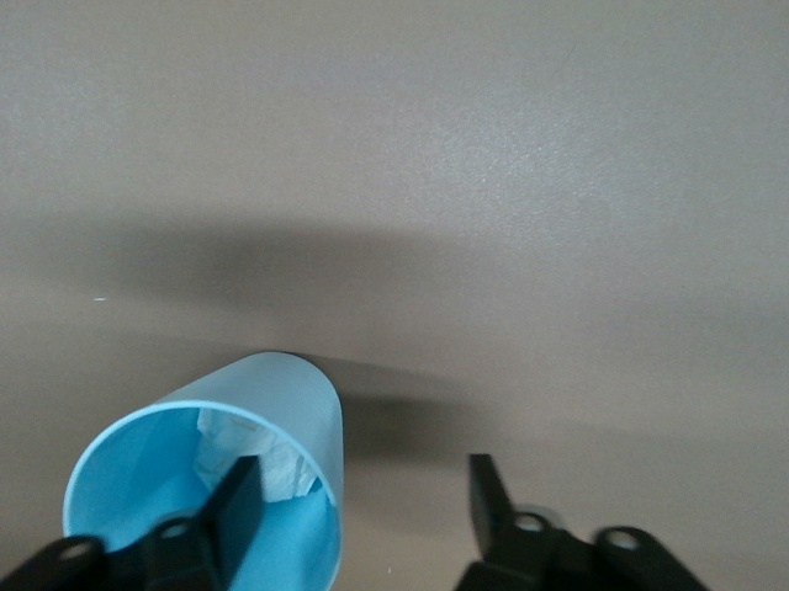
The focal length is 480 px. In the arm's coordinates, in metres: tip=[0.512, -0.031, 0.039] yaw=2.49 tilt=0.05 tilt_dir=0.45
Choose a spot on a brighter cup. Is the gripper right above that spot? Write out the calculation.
Brighter cup: at (136, 479)
Spot straight below the gripper: (374, 416)
Error right in the image ≈ -0.076 m
Error up in the image ≈ 0.001 m
Image right, in the arm's axes = (cos(yaw), sin(yaw)) = (cos(2.49), sin(2.49)) = (-0.795, 0.606)
Image up, in the arm's axes = (-sin(yaw), cos(yaw)) = (-0.606, -0.795)
Move = error right × image right + error up × image up = -0.076 × (-0.795, 0.606) + 0.001 × (-0.606, -0.795) = (0.060, -0.047) m
Goal = tip + move = (0.512, -0.031) + (0.060, -0.047) = (0.572, -0.078) m
Distance to move = √(0.060² + (-0.047)²) = 0.076 m
Lined up (within 0.02 m)? 0.076 ≥ 0.02, so no
